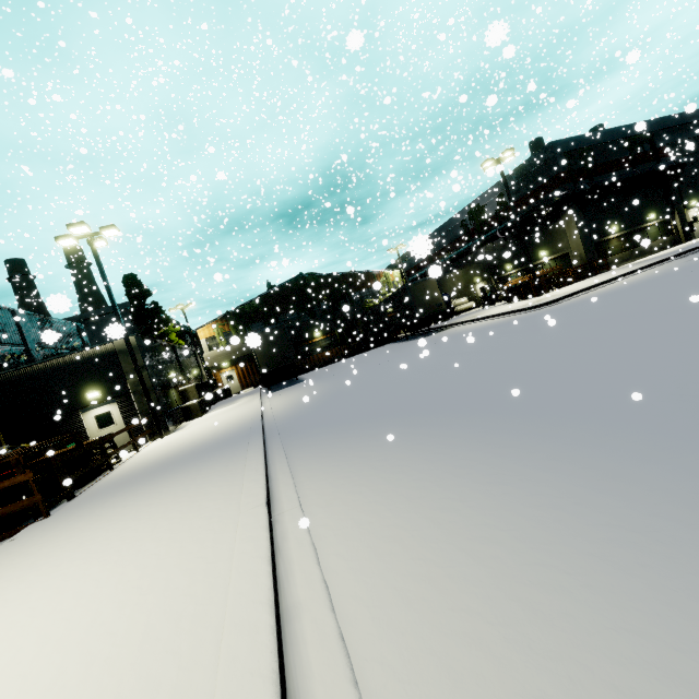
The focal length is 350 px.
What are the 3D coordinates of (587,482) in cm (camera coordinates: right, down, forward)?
(219, 123, 323)

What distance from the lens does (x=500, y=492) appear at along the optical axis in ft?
11.5

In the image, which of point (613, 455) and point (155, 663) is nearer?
point (155, 663)

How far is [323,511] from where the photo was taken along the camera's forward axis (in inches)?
172

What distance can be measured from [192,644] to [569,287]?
88.1 ft

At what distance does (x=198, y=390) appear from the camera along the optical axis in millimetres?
21500

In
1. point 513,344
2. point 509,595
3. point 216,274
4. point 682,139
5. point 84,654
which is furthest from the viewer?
point 682,139

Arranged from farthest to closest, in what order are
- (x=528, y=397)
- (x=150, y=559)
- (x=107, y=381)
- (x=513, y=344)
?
1. (x=107, y=381)
2. (x=513, y=344)
3. (x=528, y=397)
4. (x=150, y=559)

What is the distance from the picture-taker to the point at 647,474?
306 centimetres

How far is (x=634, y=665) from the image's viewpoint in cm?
172

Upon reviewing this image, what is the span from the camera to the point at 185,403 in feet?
68.5

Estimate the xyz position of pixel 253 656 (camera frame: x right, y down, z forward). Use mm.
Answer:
(-592, 1904, 2164)

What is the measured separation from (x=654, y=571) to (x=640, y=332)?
7371 millimetres

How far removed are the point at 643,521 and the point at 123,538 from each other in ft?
19.9

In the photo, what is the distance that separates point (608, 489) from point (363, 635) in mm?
2366

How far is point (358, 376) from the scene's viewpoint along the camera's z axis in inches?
654

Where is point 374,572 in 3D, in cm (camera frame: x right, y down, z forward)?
(21, 190, 298)

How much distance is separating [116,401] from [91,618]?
50.9 ft

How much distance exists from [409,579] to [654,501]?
6.59 ft

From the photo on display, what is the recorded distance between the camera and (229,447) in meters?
8.91

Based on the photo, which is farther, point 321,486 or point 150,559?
point 321,486

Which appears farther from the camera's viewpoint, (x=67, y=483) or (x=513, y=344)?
(x=513, y=344)

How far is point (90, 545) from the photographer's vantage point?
17.1 feet
